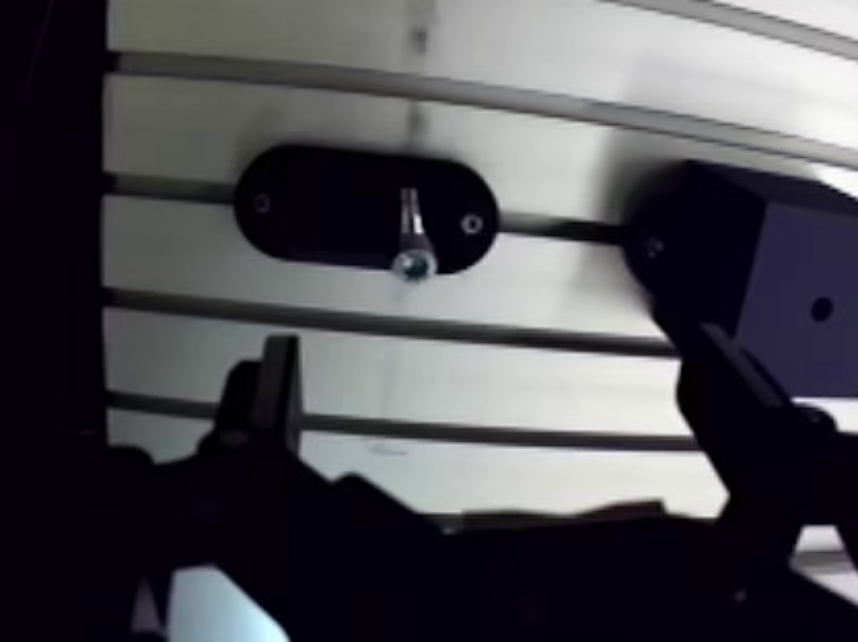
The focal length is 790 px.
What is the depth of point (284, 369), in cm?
15.0
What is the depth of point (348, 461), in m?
0.35
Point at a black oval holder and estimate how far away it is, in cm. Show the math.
Position in the image: (311, 204)
Edge pixels: (234, 193), (501, 229)
Size in the image = sqrt((501 - 234)**2 + (229 - 193)**2) = 269 px
Physical size ~ 10.6 cm
Depth = focal length * physical size / size in the image = 790 * 10.6 / 269 = 31.1 cm
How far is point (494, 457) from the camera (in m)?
0.35
